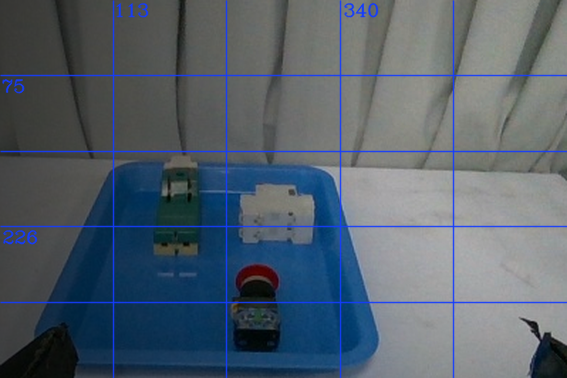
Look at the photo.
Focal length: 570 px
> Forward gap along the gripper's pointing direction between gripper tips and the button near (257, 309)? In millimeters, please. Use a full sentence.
The approach depth from the fingertips to the button near (257, 309) is about 277 mm.
